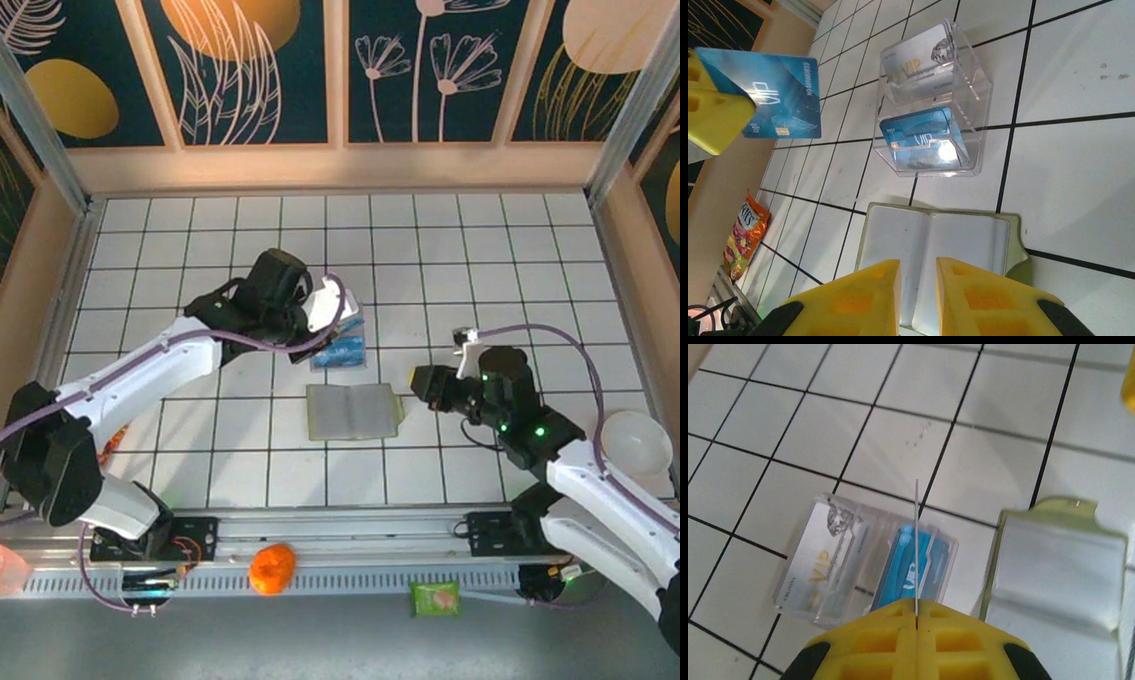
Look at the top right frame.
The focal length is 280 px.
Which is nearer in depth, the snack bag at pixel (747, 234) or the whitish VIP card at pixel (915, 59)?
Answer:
the whitish VIP card
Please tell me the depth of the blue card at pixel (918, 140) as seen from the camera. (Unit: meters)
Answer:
approx. 0.259m
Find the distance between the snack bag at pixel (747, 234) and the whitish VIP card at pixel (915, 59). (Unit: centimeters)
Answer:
approx. 46.4cm
